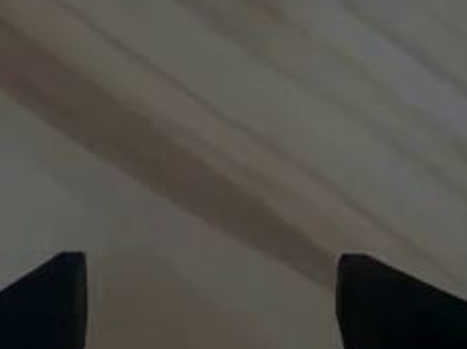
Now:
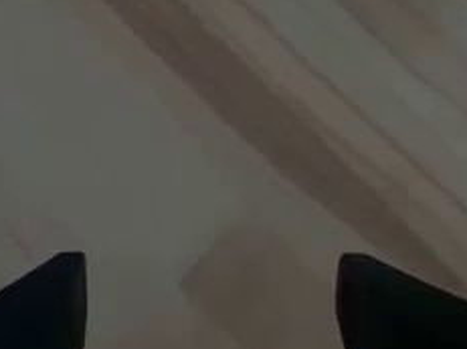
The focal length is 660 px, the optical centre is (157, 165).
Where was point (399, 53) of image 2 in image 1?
[252, 47]
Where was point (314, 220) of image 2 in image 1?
[187, 231]
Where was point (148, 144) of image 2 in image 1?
[4, 182]
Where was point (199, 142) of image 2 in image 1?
[57, 171]
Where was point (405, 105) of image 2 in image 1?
[264, 99]
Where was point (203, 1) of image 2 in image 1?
[43, 24]
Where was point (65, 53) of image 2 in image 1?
out of view
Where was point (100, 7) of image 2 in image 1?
out of view
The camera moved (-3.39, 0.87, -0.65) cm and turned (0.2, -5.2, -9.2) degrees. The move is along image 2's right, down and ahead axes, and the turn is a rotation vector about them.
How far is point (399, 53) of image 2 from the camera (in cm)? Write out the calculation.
Same point in image 1: (252, 47)
Lens distortion: small
Without the rotation = (252, 47) rotated by (-0.2, 5.2, 9.2) degrees = (332, 69)
Shift in x = 332 - 399 = -67 px
Pixels from centre = 332 - 157 = 175 px
Depth = (focal length · move right - pixels from centre · move ahead) / shift = (660 · (-3.39) - 175 · (-0.65)) / (-67) = (-2237.4 - (-113.75)) / (-67) = -2123.65 / (-67) = 31.7 cm
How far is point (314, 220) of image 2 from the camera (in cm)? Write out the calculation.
Same point in image 1: (187, 231)
Lens distortion: small
Without the rotation = (187, 231) rotated by (-0.2, 5.2, 9.2) degrees = (236, 243)
Shift in x = 236 - 314 = -78 px
Pixels from centre = 236 - 157 = 79 px
Depth = (focal length · move right - pixels from centre · move ahead) / shift = (660 · (-3.39) - 79 · (-0.65)) / (-78) = (-2237.4 - (-51.35)) / (-78) = -2186.05 / (-78) = 28.0 cm
